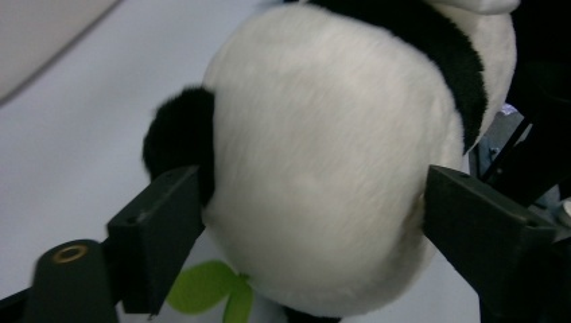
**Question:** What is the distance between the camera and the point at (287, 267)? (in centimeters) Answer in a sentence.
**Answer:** The distance from the camera to the point at (287, 267) is 10.7 centimeters.

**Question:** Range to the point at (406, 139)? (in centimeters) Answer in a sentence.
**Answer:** The range from the camera to the point at (406, 139) is 10.9 centimeters.

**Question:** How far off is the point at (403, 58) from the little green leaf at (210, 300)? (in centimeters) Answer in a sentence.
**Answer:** As the crow flies, the little green leaf at (210, 300) to the point at (403, 58) is 14.8 centimeters.

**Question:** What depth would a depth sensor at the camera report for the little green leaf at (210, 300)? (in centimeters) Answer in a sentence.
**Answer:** From the viewpoint of this photo, the little green leaf at (210, 300) is 15.4 centimeters away.

